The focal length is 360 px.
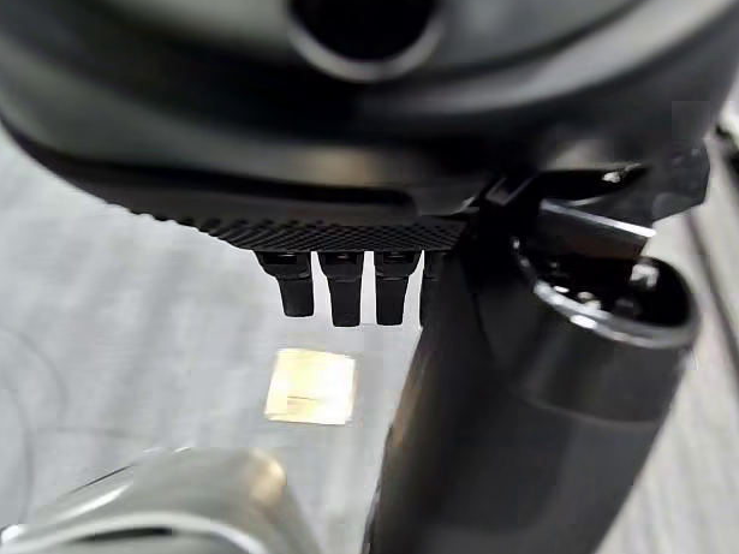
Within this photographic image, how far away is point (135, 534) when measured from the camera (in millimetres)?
213

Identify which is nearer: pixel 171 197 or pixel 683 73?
pixel 683 73

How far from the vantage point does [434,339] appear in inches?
3.20

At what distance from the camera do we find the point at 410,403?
0.090 m

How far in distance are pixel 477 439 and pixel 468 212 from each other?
0.047 meters

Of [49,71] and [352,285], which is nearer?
[49,71]

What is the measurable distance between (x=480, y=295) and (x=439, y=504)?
54 mm

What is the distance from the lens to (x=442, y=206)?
2.67 inches

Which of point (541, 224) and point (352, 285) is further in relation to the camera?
point (352, 285)

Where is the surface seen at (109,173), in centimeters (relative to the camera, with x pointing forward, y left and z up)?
(6.3, 4.3, 1.7)

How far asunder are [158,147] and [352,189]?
3.2 cm

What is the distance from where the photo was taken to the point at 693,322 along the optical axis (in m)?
0.061

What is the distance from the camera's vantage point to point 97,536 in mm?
202

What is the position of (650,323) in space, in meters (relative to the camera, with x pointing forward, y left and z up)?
(0.059, -0.046, -0.008)

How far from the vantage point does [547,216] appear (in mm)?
61

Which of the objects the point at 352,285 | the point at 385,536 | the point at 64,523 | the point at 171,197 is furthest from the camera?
the point at 64,523

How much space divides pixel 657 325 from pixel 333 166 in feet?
0.198

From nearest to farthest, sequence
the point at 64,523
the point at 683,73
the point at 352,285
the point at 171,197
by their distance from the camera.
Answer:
the point at 683,73, the point at 171,197, the point at 352,285, the point at 64,523

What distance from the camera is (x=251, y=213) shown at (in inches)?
2.76

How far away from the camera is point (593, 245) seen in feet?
0.209

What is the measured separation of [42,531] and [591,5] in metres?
0.305

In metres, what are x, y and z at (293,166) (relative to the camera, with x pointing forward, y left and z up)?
(0.063, 0.013, 0.019)
